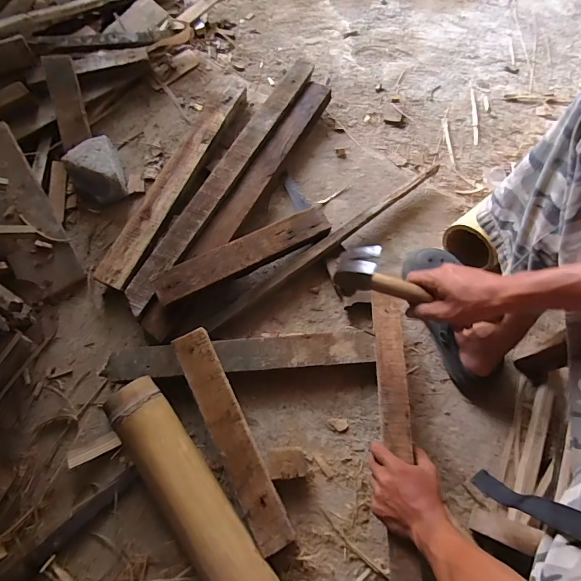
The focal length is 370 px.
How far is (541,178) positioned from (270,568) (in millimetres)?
669

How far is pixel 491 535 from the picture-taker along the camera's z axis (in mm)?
525

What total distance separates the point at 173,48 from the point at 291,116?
0.42m

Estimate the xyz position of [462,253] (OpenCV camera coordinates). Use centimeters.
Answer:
(33.5, -7.1, 72.4)

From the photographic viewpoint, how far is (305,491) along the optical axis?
0.62 metres

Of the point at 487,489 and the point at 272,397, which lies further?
the point at 272,397

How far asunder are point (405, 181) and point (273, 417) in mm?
592

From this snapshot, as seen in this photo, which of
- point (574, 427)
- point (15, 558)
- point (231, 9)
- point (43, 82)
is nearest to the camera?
point (574, 427)

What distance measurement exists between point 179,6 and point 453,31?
0.83m

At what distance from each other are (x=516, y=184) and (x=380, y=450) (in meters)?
0.43

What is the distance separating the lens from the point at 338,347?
26.63 inches

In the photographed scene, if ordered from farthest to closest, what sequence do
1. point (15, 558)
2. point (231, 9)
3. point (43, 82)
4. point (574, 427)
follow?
point (231, 9) → point (43, 82) → point (15, 558) → point (574, 427)

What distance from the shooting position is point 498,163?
35.83 inches

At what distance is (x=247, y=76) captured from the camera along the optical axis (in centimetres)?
101.5

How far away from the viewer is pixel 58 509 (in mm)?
619

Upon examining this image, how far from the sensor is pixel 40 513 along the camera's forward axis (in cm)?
61.6

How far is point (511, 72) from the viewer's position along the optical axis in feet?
3.40

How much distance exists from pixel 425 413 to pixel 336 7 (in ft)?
3.91

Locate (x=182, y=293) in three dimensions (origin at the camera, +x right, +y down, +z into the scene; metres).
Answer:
(-0.198, 0.005, 0.679)

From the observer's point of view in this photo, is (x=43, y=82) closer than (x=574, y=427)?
No

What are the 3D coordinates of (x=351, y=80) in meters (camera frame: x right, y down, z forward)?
(0.169, -0.580, 1.027)

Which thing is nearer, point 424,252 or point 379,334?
point 379,334

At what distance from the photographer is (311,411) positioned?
675mm
